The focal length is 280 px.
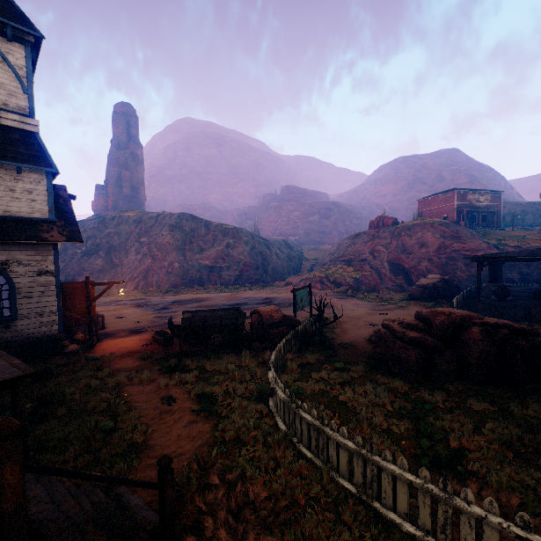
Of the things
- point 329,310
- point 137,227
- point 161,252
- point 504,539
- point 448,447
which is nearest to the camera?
point 504,539

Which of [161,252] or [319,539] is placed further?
[161,252]

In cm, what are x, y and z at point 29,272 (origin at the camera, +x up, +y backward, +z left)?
(-7, -1140, 986)

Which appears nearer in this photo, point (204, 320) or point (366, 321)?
point (204, 320)

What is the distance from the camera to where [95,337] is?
14.6 metres

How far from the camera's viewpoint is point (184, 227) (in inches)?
1919

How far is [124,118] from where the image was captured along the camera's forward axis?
2668 inches

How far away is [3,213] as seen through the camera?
10.9 metres

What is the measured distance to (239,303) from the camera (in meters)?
26.1

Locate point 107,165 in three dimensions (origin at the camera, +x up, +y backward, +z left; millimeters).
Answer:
(26137, -69997, 40638)

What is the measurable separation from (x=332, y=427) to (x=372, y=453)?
30.6 inches

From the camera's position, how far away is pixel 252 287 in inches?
1553

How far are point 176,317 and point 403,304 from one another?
1735 centimetres

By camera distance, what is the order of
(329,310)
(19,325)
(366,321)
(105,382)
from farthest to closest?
(329,310) > (366,321) > (19,325) > (105,382)

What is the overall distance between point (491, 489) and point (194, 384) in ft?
24.2

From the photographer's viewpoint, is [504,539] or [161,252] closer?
[504,539]

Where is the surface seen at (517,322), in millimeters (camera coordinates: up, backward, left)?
(-2843, -15563, -13543)

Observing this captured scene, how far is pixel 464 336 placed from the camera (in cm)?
872

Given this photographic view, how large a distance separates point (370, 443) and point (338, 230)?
231 ft

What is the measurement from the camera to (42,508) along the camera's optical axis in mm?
3071

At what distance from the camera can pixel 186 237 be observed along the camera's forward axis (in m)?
45.8

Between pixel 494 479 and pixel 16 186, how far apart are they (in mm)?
16700

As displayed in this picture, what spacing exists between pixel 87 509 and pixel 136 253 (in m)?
46.0
